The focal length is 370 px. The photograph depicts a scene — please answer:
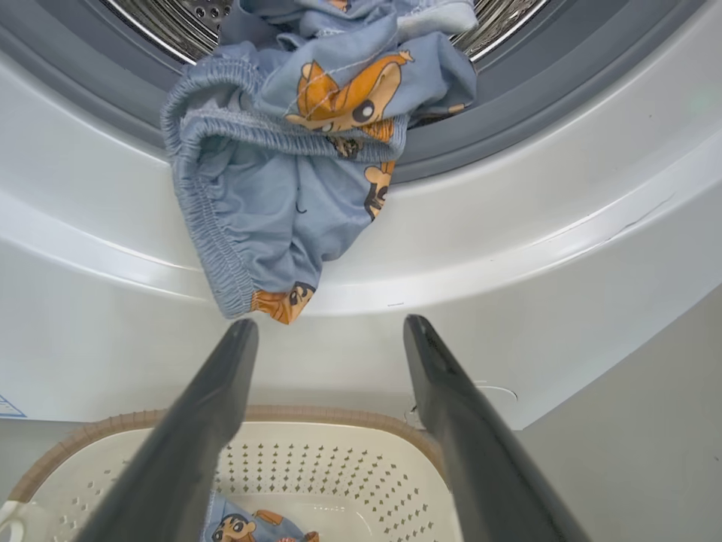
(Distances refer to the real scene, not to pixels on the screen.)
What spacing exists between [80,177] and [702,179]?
0.306 metres

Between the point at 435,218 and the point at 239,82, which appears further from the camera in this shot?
the point at 435,218

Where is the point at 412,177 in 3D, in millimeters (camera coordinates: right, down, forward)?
(26, -46, 183)

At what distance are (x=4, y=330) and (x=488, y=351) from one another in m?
0.329

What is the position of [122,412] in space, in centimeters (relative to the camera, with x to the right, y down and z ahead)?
(-20.9, 12.5, 31.3)

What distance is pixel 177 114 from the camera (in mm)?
132

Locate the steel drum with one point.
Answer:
(177, 16)

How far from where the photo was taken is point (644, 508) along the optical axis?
0.419 meters

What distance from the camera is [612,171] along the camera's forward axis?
0.192 m

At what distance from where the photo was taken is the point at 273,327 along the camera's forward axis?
0.774 feet

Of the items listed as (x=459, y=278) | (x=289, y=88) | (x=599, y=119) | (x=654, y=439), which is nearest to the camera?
(x=289, y=88)

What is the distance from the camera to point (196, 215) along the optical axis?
5.41 inches

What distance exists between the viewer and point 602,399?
504 millimetres

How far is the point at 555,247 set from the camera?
21.5cm

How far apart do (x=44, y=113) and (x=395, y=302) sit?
198 mm

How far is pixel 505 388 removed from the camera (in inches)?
13.63

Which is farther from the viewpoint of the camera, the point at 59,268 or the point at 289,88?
the point at 59,268

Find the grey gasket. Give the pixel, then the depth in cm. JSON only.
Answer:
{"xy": [523, 83], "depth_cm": 16.4}

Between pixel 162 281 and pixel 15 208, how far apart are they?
0.077 m
